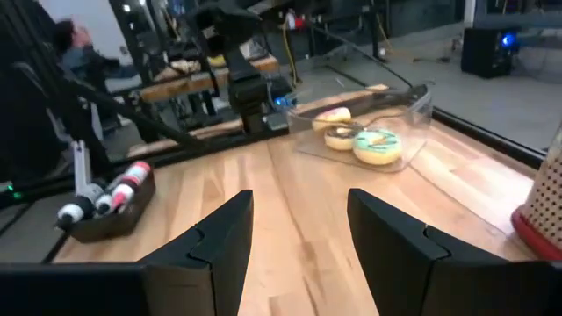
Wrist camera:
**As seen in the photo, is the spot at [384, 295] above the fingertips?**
no

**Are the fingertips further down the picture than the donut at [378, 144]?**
yes

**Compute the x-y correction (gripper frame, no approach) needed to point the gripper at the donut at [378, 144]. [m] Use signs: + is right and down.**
(0.155, 0.096)

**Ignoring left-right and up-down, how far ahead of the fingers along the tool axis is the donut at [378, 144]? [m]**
0.367

